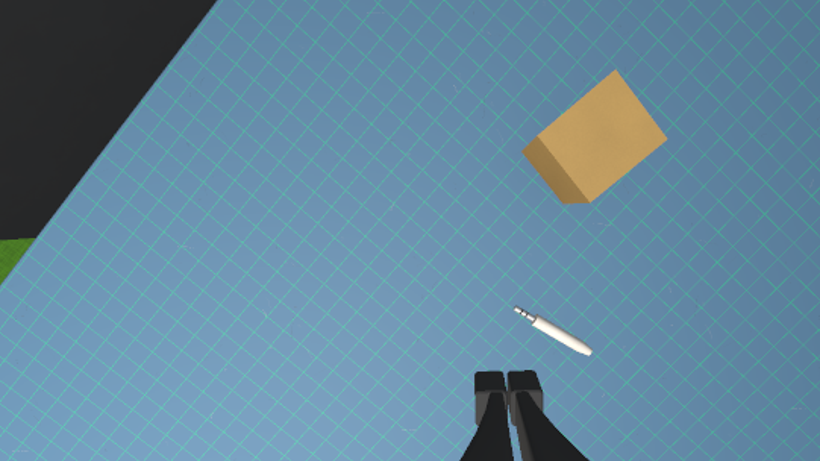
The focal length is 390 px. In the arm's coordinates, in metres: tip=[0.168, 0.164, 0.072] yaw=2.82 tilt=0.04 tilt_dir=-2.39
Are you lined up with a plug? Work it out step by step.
Plug: pixel (555, 331)
Where the gripper would land: (487, 310)
Error right in the picture: about 0.040 m
Error up in the picture: about -0.012 m
Picture right, in the arm's axes = (cos(yaw), sin(yaw)) = (cos(2.82), sin(2.82)) = (-0.949, 0.316)
Picture up, in the arm's axes = (-sin(yaw), cos(yaw)) = (-0.316, -0.949)
Move = error right * picture right + error up * picture up = 0.040 * (-0.949, 0.316) + (-0.012) * (-0.316, -0.949) = (-0.034, 0.024) m
New position = tip + move = (0.168, 0.164) + (-0.034, 0.024) = (0.134, 0.188) m
Distance to move = sqrt((-0.034)^2 + 0.024^2) = 0.042 m
Lined up (within 0.02 m)? 0.042 >= 0.02, so no
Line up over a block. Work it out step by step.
Block: pixel (594, 141)
Where the gripper would land: (487, 310)
Error right in the picture: about 0.047 m
Error up in the picture: about 0.089 m
Picture right, in the arm's axes = (cos(yaw), sin(yaw)) = (cos(2.82), sin(2.82)) = (-0.949, 0.316)
Picture up, in the arm's axes = (-sin(yaw), cos(yaw)) = (-0.316, -0.949)
Move = error right * picture right + error up * picture up = 0.047 * (-0.949, 0.316) + 0.089 * (-0.316, -0.949) = (-0.073, -0.070) m
New position = tip + move = (0.168, 0.164) + (-0.073, -0.070) = (0.095, 0.094) m
Distance to move = sqrt((-0.073)^2 + (-0.070)^2) = 0.101 m
Lined up to begin with (within 0.02 m)? 0.101 >= 0.02, so no
